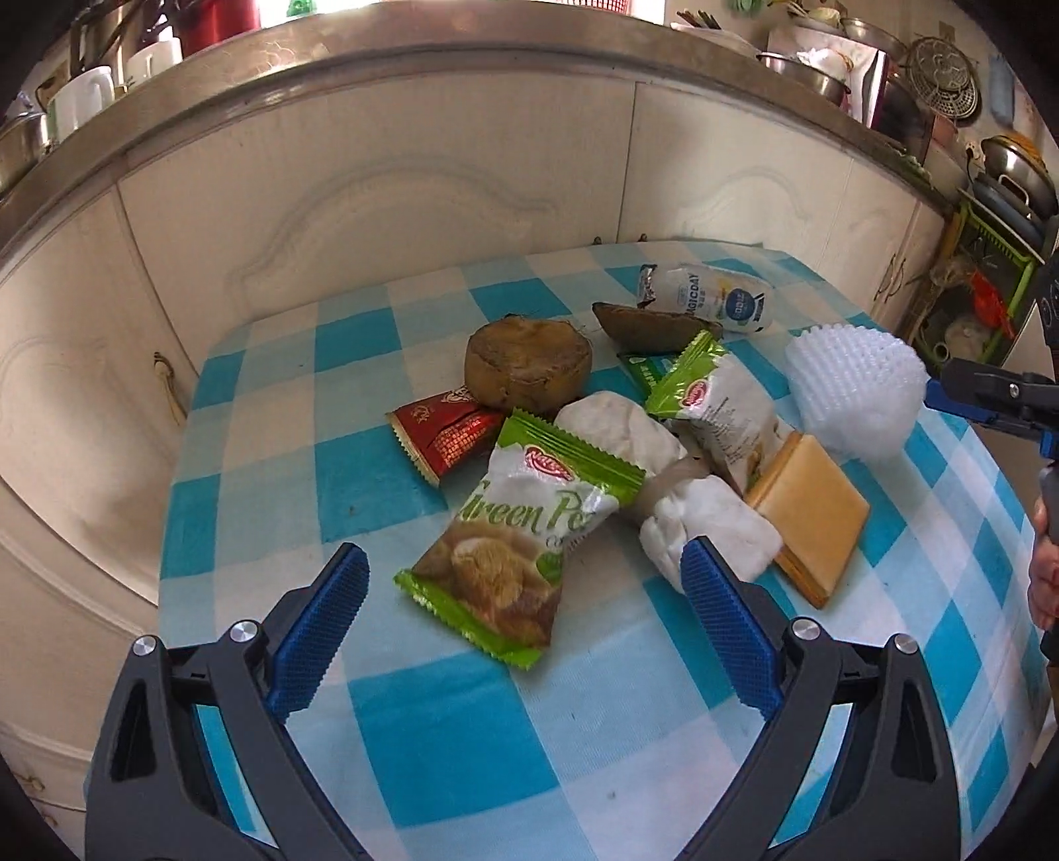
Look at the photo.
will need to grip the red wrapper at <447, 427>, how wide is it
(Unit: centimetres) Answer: 4 cm
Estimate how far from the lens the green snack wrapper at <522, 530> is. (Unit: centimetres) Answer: About 13 cm from the camera.
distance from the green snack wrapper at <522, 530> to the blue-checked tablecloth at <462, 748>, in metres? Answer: Somewhere around 0.08 m.
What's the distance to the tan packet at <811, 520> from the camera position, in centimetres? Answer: That's 14 cm.
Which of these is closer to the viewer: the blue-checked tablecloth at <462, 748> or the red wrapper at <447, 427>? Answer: The closer one is the blue-checked tablecloth.
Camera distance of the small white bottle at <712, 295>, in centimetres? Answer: Roughly 23 cm.
